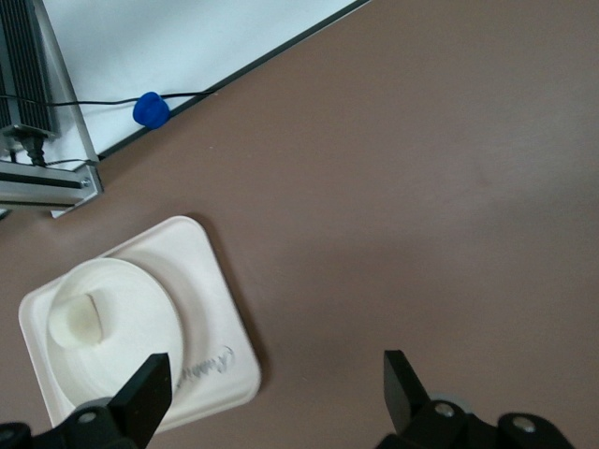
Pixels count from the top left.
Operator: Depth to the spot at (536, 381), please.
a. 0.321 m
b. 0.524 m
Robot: a
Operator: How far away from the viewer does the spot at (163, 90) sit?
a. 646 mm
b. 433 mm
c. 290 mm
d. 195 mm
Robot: b
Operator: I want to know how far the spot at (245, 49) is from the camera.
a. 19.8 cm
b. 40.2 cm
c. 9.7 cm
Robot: b
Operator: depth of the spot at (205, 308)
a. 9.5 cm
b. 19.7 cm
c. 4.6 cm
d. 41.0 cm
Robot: d
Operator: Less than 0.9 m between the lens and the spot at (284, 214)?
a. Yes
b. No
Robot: a
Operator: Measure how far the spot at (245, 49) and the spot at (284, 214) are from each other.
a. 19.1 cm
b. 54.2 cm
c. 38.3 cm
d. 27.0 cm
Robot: a
